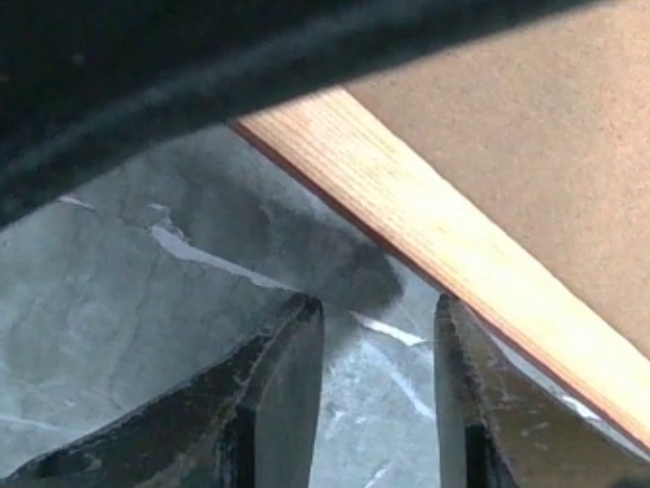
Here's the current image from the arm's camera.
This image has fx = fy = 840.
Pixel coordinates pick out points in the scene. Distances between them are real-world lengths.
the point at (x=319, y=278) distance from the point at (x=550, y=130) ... 5cm
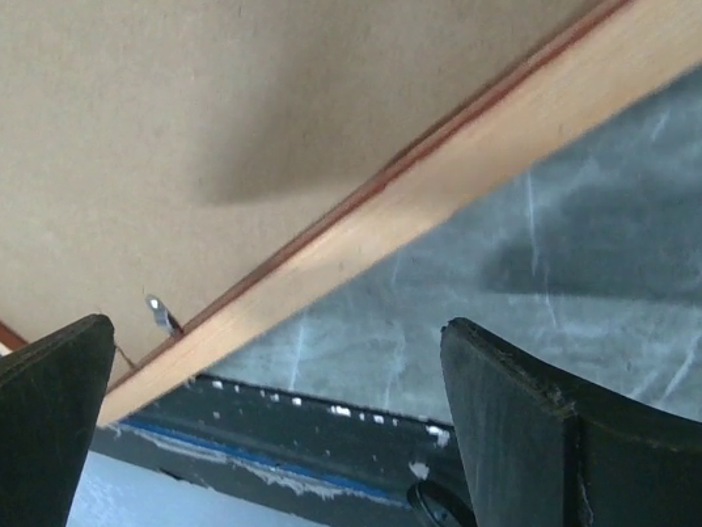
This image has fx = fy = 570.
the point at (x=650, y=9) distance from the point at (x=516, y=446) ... 8cm
